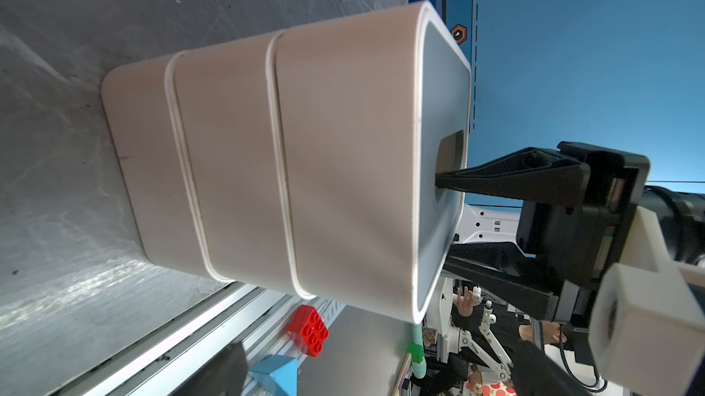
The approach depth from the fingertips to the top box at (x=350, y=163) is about 1.7in.
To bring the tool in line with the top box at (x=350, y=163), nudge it left.
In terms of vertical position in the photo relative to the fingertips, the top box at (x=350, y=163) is further up.
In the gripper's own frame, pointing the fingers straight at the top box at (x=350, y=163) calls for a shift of 0.5in to the left and 2.0in up.
